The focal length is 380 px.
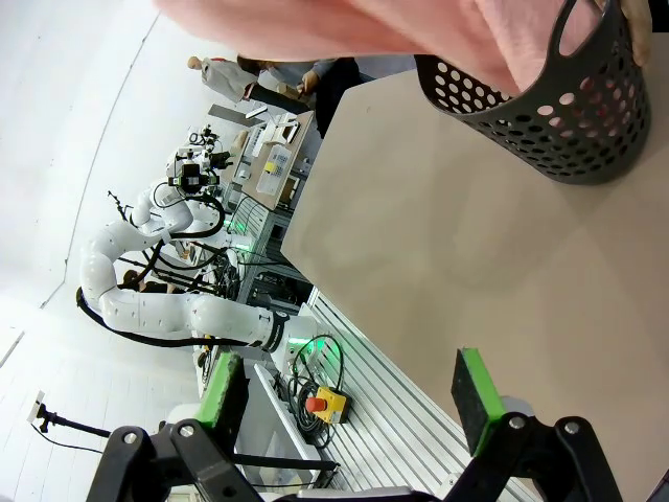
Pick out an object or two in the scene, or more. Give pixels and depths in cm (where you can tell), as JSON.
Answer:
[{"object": "basket", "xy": [554, 110], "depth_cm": 27.1}, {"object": "towel", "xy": [345, 25]}]

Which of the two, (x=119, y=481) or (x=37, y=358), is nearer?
(x=119, y=481)

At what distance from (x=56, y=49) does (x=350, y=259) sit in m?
3.67

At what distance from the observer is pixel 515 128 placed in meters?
0.30

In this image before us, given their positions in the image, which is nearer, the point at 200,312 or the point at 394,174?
the point at 394,174

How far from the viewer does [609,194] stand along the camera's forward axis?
359mm

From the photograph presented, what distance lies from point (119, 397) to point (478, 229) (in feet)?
9.87

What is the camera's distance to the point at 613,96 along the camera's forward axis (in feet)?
0.83

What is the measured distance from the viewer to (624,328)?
307mm

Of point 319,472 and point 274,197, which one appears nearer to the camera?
point 319,472

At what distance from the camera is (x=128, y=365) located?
2897 mm

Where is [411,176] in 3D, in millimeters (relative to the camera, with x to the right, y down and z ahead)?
(151, -161, 732)

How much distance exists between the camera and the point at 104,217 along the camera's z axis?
3.23 meters

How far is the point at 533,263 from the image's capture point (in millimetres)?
438

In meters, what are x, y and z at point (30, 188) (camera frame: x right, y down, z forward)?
(-2.980, -0.670, 2.817)

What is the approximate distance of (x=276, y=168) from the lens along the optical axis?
6.904ft

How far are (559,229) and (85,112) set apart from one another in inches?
148.75

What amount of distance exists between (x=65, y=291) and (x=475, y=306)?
13.179ft
